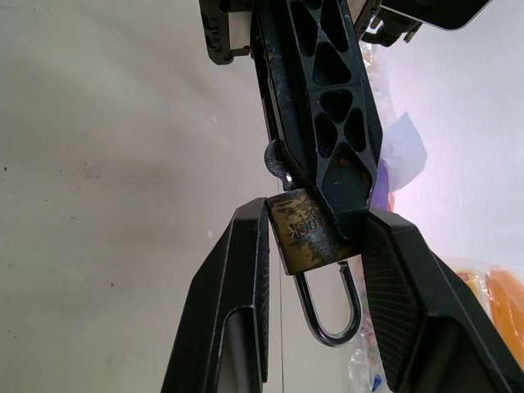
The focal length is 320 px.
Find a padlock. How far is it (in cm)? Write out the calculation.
Location: (309, 243)
Opposite edges: (293, 191), (352, 337)
Size in the image = √((352 - 293)² + (337 - 191)²) = 157 px
True size ≈ 4.6 cm
Distance = focal length · true size / size in the image = 320 · 4.6 / 157 = 9.4 cm
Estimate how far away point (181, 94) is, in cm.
23.2
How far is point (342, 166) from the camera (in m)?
0.093
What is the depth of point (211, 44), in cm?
11.9
